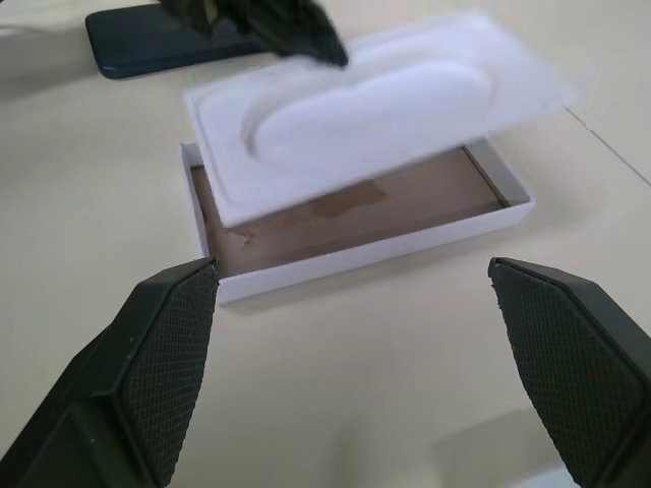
1. Compute the depth of the point at (264, 118) in camera coordinates. Answer in a sentence.
The depth at the point at (264, 118) is 0.201 m.
2. How far away does the point at (144, 395) sit from the point where this was shot? Answer in a sentence.
The point at (144, 395) lies at roughly 0.061 m from the camera.
3. Camera distance of the point at (367, 434)? Answer in a sentence.
Judging by eye, the point at (367, 434) is 0.165 m from the camera.
4. what is distance of the point at (340, 339) to the camera
Answer in a sentence.
The distance between the lens and the point at (340, 339) is 0.186 m.
5. depth of the point at (377, 323)
Answer in a sentence.
In this image, the depth of the point at (377, 323) is roughly 0.191 m.
6. Report the point-to-point distance between the point at (367, 434) and the point at (243, 268). Answer in a sentence.
Measured point to point, the point at (367, 434) and the point at (243, 268) are 0.096 m apart.
7. the depth at the point at (446, 37)? Answer in a sentence.
Measured from the camera, the point at (446, 37) is 0.221 m away.
8. So is the point at (243, 268) further from the camera than 0.086 m, would you say?
Yes
